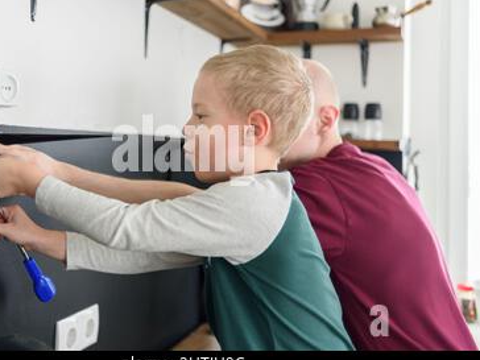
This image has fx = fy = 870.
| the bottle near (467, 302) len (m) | 0.10 |
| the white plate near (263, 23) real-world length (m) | 0.12 |
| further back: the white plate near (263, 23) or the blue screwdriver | white plate |
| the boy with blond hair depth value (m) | 1.30 |
